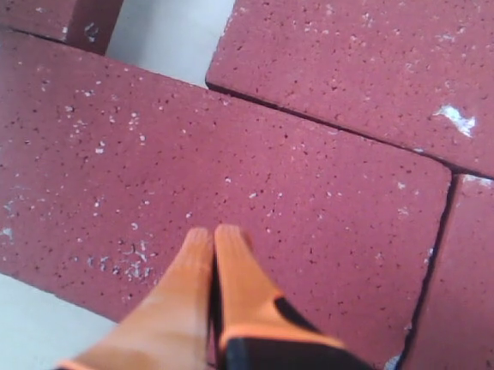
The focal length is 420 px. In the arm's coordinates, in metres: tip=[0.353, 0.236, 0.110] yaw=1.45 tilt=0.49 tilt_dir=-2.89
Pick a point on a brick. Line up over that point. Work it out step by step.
Brick: pixel (454, 335)
Spot straight below the gripper: (245, 232)
Error right in the image ≈ 0.088 m
Error up in the image ≈ -0.040 m
Image right, in the arm's axes = (cos(yaw), sin(yaw)) = (cos(1.45), sin(1.45)) = (0.121, 0.993)
Image up, in the arm's axes = (-sin(yaw), cos(yaw)) = (-0.993, 0.121)
Move = error right * image right + error up * image up = 0.088 * (0.121, 0.993) + (-0.040) * (-0.993, 0.121) = (0.050, 0.083) m
Target = tip + move = (0.353, 0.236) + (0.050, 0.083) = (0.403, 0.319) m
Length of the move = sqrt(0.050^2 + 0.083^2) = 0.097 m
Lined up before moving (within 0.02 m)? 0.097 >= 0.02, so no
